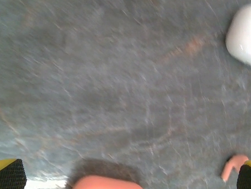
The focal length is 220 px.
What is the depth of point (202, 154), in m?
0.205
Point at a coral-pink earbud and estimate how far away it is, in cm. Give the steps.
Pixel: (233, 165)
Endpoints: (221, 178), (245, 155)
Size in the image = √((245 − 221)² + (178 − 155)²) = 33 px
Physical size ≈ 3.2 cm
Depth = focal length × physical size ÷ size in the image = 220 × 3.2 ÷ 33 = 21.3 cm
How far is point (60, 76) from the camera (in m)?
0.147
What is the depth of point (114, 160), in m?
0.172
